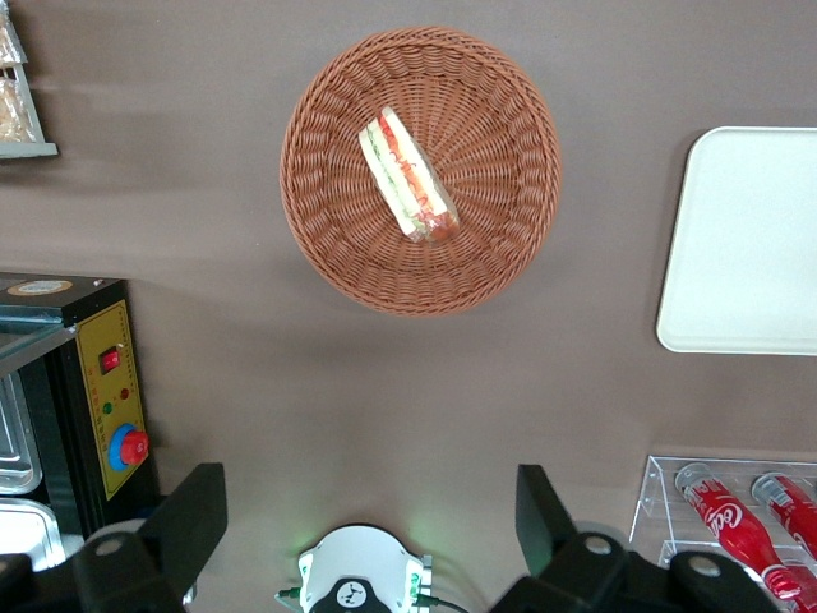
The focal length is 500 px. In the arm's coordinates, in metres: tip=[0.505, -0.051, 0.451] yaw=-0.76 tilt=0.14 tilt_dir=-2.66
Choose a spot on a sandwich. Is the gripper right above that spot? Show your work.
Sandwich: pixel (406, 175)
Going straight down, the gripper lands at: (416, 246)
Error right in the image: about -0.006 m
Error up in the image: about 0.082 m
Image right, in the arm's axes = (cos(yaw), sin(yaw)) = (cos(-0.76), sin(-0.76)) = (0.725, -0.689)
Image up, in the arm's axes = (-sin(yaw), cos(yaw)) = (0.689, 0.725)
Move = error right * image right + error up * image up = -0.006 * (0.725, -0.689) + 0.082 * (0.689, 0.725) = (0.052, 0.064) m
New position = tip + move = (0.505, -0.051) + (0.052, 0.064) = (0.557, 0.013) m
Length of the move = sqrt(0.052^2 + 0.064^2) = 0.082 m
Lined up (within 0.02 m)? 0.082 >= 0.02, so no
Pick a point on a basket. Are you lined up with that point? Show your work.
Basket: pixel (512, 216)
Going straight down, the gripper lands at: (416, 246)
Error right in the image: about 0.109 m
Error up in the image: about 0.035 m
Image right, in the arm's axes = (cos(yaw), sin(yaw)) = (cos(-0.76), sin(-0.76)) = (0.725, -0.689)
Image up, in the arm's axes = (-sin(yaw), cos(yaw)) = (0.689, 0.725)
Move = error right * image right + error up * image up = 0.109 * (0.725, -0.689) + 0.035 * (0.689, 0.725) = (0.103, -0.050) m
New position = tip + move = (0.505, -0.051) + (0.103, -0.050) = (0.608, -0.101) m
Length of the move = sqrt(0.103^2 + (-0.050)^2) = 0.114 m
Lined up (within 0.02 m)? 0.114 >= 0.02, so no
